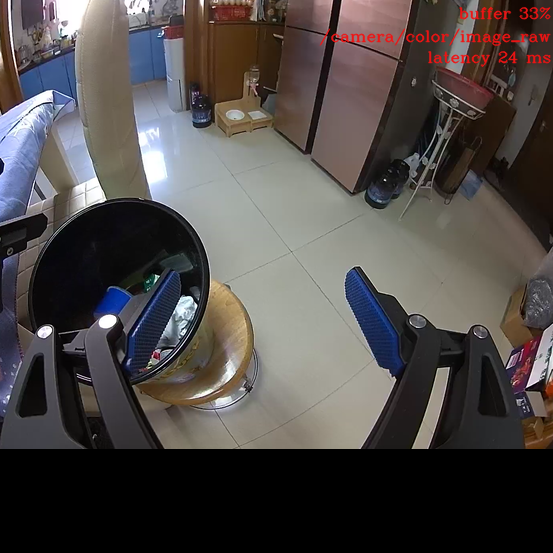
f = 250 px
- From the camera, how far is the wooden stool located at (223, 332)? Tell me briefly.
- Depth: 428 mm.
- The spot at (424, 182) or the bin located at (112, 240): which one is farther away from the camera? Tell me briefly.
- The spot at (424, 182) is deeper.
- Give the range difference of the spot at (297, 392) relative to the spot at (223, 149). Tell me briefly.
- Just about -814 mm.
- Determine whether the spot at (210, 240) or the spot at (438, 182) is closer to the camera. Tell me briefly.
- The spot at (210, 240), by the look of it.
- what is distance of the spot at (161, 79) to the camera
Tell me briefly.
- Close to 2516 mm.
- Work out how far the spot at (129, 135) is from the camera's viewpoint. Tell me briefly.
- It's about 315 mm away.
